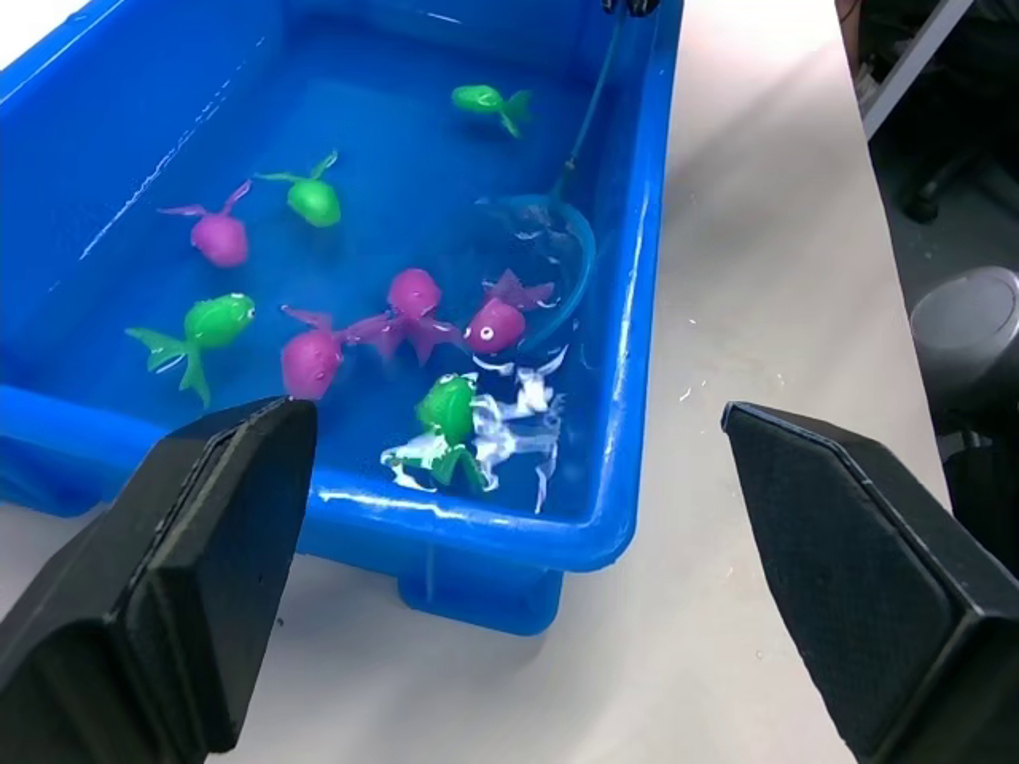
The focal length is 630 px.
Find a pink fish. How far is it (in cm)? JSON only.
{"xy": [217, 234], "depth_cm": 21.0}
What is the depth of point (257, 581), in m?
0.071
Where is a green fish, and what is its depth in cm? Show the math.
Pixel: (480, 99)
Edge pixels: (470, 86), (529, 118)
Size in the image = sqrt((529 - 470)^2 + (118 - 86)^2) = 67 px
Actual size ≈ 3.1 cm
Depth = focal length * actual size / size in the image = 630 * 3.1 / 67 = 29.1 cm
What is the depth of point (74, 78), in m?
0.183
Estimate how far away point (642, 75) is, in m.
0.219
